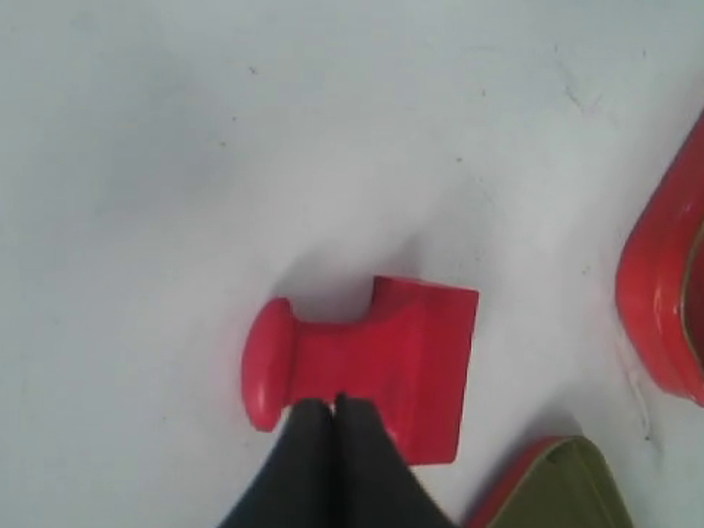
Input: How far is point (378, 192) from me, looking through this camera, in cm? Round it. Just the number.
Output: 18
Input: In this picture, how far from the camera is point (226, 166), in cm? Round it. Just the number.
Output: 15
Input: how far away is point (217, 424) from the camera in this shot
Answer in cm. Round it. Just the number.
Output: 16
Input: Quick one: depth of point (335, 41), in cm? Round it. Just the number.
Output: 17
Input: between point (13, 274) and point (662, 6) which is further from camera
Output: point (662, 6)
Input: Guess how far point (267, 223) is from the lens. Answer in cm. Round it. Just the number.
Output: 16
